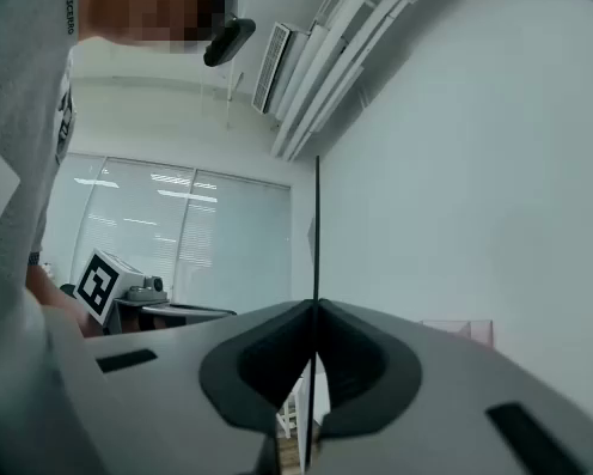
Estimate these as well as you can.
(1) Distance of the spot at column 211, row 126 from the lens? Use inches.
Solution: About 72.6 in.
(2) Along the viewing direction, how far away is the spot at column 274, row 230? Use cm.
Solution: About 184.3 cm.
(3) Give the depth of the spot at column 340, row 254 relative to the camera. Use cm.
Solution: About 145.6 cm.
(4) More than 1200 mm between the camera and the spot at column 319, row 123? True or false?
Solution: True.
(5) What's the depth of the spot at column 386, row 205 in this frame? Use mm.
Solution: About 1028 mm.
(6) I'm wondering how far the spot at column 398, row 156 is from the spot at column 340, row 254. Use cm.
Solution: About 86.5 cm.
